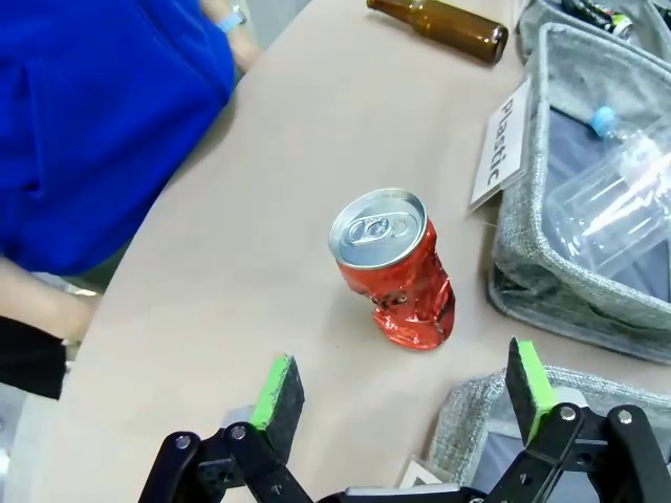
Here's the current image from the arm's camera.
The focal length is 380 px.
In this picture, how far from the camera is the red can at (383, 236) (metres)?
0.177 metres

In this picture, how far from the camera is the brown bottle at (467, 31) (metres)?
0.376 metres

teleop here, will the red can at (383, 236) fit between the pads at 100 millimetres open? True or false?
True

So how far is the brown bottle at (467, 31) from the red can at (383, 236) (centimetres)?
35.1 centimetres

